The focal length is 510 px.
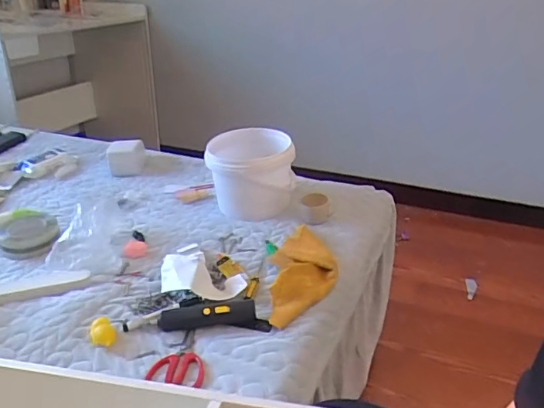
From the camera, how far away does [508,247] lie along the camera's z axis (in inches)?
72.46

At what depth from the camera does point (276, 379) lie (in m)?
0.741

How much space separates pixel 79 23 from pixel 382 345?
1.915m

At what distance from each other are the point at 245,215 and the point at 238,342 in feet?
1.327

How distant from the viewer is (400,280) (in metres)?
1.686

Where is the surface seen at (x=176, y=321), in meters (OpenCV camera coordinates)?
(-0.158, 0.195, 0.846)

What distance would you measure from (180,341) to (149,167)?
0.699 meters

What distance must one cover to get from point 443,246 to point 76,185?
4.162 feet

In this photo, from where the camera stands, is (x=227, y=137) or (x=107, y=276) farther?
(x=227, y=137)

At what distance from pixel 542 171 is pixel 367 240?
1.254 metres

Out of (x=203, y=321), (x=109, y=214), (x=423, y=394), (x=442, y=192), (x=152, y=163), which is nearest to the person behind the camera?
(x=203, y=321)

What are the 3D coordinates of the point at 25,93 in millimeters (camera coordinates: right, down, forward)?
(-1196, -535, 2490)

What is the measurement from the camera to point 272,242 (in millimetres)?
1081

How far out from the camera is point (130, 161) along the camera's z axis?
142.9 cm

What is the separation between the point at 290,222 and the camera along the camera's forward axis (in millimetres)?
1112

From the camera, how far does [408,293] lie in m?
1.637

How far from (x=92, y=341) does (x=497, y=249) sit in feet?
4.941

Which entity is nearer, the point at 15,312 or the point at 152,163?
the point at 15,312

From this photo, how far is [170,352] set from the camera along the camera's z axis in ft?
2.620

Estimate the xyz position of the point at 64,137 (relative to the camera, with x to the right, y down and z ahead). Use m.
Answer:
(-0.626, -0.199, 1.546)

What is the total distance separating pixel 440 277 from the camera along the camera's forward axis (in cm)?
173.5

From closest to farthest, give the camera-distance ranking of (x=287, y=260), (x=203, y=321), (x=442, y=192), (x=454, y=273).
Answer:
1. (x=203, y=321)
2. (x=287, y=260)
3. (x=454, y=273)
4. (x=442, y=192)

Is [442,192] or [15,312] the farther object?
[442,192]
